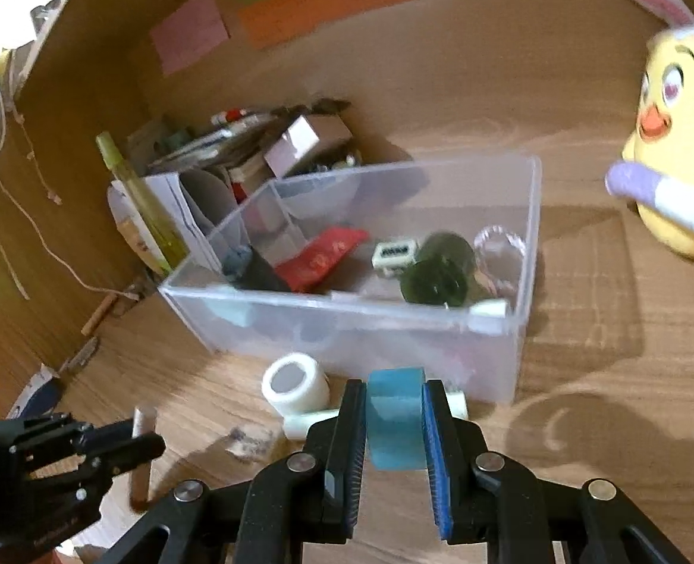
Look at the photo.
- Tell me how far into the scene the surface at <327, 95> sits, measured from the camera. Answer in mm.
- 384 mm.
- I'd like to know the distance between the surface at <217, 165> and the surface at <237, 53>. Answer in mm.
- 165 mm.
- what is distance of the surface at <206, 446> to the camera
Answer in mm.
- 228 mm.
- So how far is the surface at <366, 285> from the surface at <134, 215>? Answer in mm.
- 302 mm.
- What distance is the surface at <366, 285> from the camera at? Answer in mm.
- 296 mm.
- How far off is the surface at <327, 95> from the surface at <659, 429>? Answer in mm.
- 429 mm.
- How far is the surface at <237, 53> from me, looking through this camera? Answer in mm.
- 387 mm.
